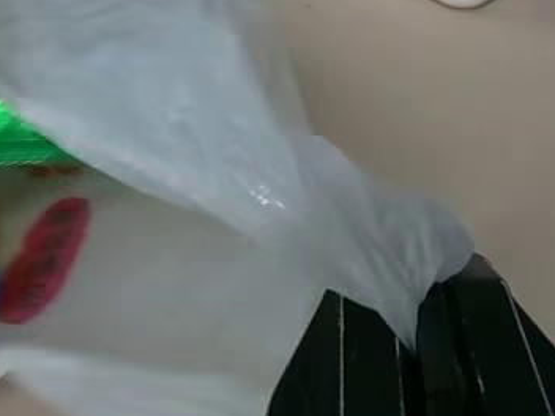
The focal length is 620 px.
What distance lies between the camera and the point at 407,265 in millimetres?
77

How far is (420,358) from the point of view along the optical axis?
0.067 metres

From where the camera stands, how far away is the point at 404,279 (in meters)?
0.075

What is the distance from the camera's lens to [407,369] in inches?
2.57

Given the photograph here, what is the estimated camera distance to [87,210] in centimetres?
23.6

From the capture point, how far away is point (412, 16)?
14.58 inches

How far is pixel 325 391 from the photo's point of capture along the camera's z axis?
63mm

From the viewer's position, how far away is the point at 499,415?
5.8 centimetres

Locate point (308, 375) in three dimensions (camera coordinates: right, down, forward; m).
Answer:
(0.003, 0.018, 0.065)

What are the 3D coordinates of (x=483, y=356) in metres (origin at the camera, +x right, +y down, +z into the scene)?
(0.022, 0.016, 0.064)

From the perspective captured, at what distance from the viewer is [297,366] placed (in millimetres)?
66

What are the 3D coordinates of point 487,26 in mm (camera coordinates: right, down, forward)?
(127, -110, 365)
